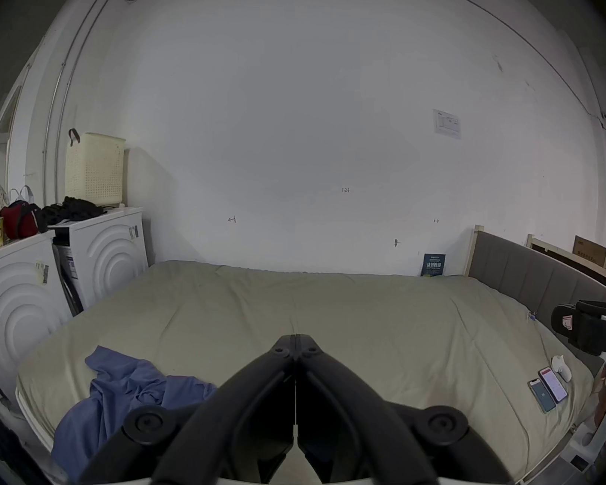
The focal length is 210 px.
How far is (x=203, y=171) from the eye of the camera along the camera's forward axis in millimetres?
1126

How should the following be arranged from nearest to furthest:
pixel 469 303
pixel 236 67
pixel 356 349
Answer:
1. pixel 356 349
2. pixel 469 303
3. pixel 236 67

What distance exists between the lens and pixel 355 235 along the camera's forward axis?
3.941 feet

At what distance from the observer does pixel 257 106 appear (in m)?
1.032

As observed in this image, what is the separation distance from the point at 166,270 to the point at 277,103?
1128mm

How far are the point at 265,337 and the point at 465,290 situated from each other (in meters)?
1.051

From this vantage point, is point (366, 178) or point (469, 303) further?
point (366, 178)

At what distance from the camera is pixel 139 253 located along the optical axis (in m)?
1.054

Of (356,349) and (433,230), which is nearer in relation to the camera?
(356,349)

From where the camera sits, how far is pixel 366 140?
1.072 m

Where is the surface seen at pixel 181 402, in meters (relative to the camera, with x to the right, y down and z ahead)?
(-0.265, 0.352, 0.324)

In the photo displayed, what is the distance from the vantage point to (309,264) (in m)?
1.245

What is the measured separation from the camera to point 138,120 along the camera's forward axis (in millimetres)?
1028

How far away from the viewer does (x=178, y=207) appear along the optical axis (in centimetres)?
118.1

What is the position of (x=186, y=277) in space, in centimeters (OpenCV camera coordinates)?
(-58.7, 17.7, 94.9)

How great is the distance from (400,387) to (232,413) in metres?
0.555

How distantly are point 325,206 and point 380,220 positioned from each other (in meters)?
0.331

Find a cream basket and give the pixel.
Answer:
(94, 169)
